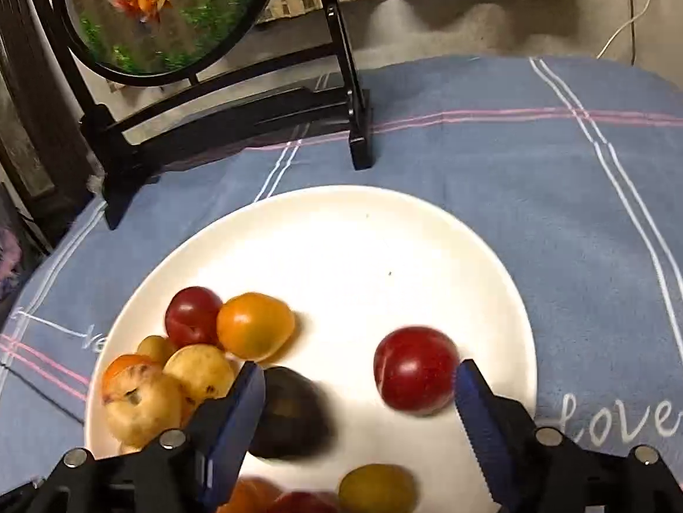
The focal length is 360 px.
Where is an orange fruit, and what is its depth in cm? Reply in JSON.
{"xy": [254, 322], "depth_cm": 17.8}
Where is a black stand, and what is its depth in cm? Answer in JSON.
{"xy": [186, 137], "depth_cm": 37.9}
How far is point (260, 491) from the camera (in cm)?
13.6
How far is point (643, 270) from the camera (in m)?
0.167
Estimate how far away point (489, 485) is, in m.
0.078
